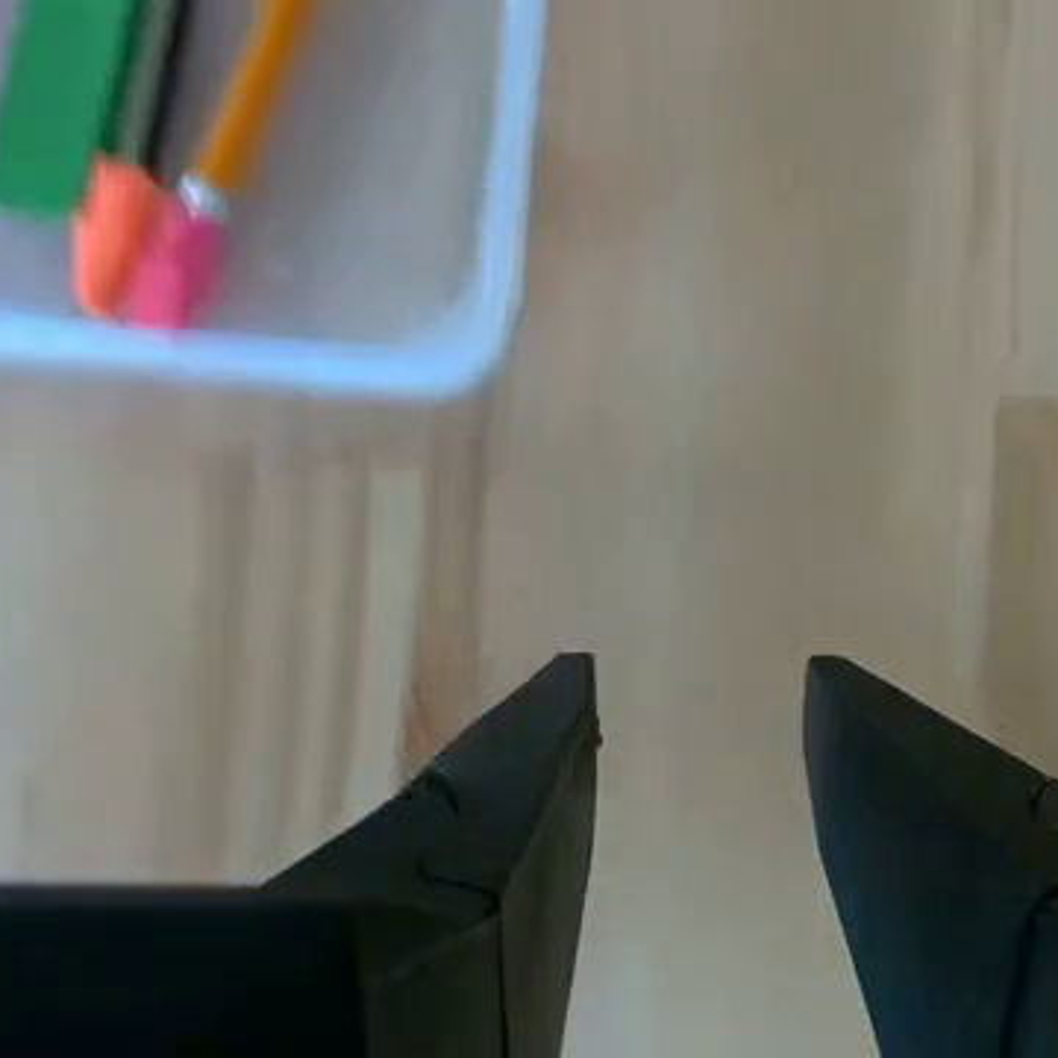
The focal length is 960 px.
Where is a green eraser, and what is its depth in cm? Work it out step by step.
Pixel: (72, 48)
Edge pixels: (5, 87), (114, 114)
Size in the image = sqrt((114 - 5)**2 + (114 - 87)**2) = 112 px
True size ~ 2.0 cm
Distance from the camera = focal length * true size / size in the image = 960 * 2.0 / 112 = 17.1 cm
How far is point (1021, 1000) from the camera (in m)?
0.06
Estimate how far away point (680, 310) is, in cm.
16.2
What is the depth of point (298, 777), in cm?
16.1
